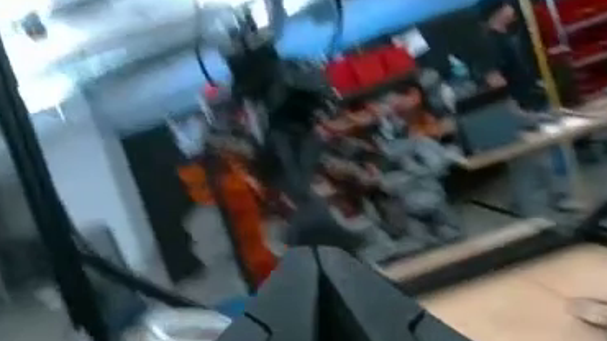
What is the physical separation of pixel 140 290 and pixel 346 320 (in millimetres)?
770

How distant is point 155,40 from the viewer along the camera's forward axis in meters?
3.904

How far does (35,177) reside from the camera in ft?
2.402

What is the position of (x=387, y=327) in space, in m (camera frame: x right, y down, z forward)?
(0.011, 0.021, 0.070)

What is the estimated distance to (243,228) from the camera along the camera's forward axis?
2.860 meters

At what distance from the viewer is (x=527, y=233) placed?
852mm

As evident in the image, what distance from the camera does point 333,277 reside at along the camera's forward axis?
89mm

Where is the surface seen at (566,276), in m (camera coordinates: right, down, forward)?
(0.342, 0.139, 0.717)

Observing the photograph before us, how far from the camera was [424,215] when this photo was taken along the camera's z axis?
2912mm

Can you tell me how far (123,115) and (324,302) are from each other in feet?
13.340

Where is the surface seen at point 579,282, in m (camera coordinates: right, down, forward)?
(0.345, 0.142, 0.689)

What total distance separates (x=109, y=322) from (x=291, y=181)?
1.408ft

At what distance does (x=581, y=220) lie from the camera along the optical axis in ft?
2.725

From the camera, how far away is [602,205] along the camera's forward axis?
32.03 inches

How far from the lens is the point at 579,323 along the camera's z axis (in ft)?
1.925

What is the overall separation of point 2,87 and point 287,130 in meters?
0.450
